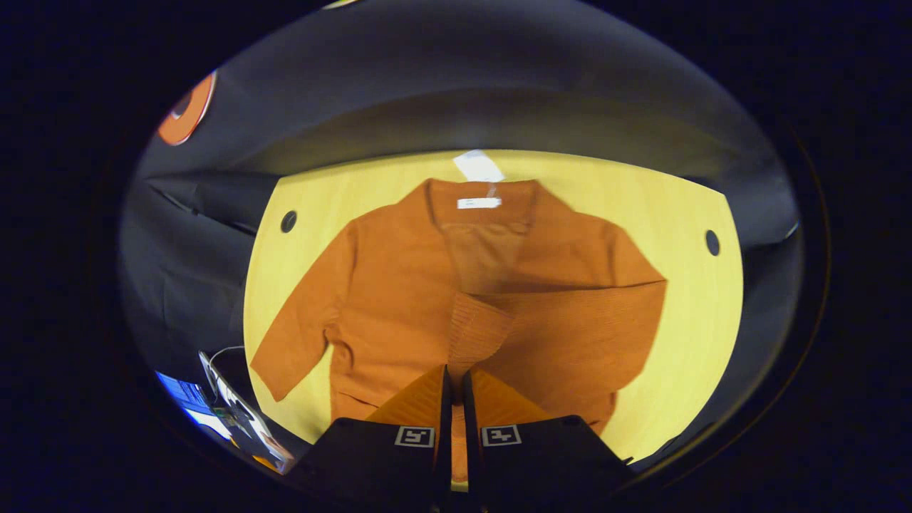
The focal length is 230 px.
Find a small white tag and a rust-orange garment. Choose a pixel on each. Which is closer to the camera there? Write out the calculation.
Small white tag: at (473, 201), depth ~ 31.7 cm
Rust-orange garment: at (514, 289), depth ~ 26.6 cm
Depths: 26.6 < 31.7
Closer: rust-orange garment
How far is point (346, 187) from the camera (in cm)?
37.7
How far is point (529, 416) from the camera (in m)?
0.076
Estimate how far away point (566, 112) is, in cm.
19.2
